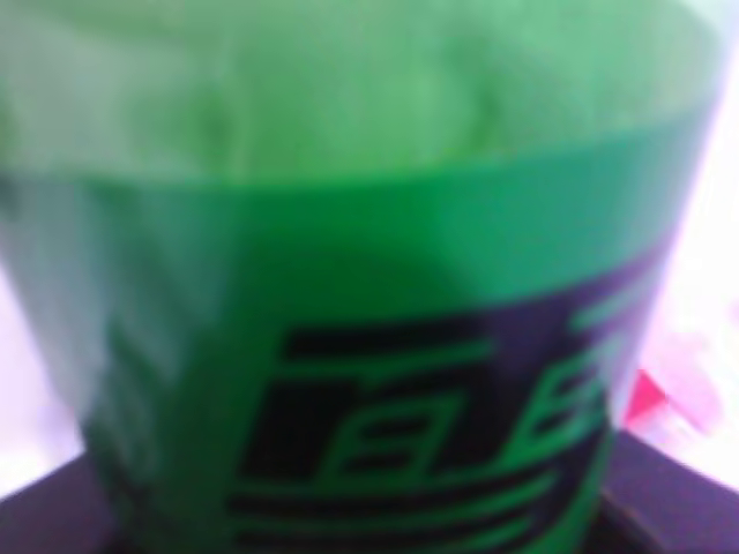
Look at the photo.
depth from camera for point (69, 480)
70 millimetres
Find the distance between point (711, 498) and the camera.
64 millimetres
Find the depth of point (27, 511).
63 millimetres
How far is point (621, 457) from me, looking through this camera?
73 millimetres
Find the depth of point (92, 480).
70 millimetres
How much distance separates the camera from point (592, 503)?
63 millimetres
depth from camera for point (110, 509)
63 millimetres
